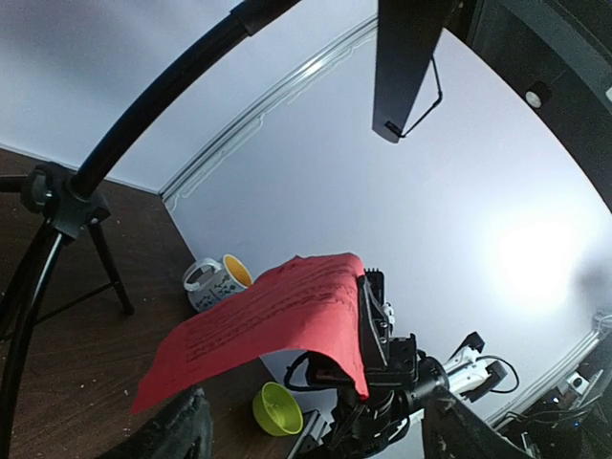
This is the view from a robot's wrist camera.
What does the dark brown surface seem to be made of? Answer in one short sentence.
It seems to be made of wood.
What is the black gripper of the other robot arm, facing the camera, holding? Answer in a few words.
A red sheet of paper
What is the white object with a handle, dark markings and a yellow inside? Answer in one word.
Mug
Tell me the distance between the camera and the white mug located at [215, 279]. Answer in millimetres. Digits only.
612
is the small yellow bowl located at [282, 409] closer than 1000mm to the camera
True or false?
True.
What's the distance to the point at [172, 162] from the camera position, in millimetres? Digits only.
792
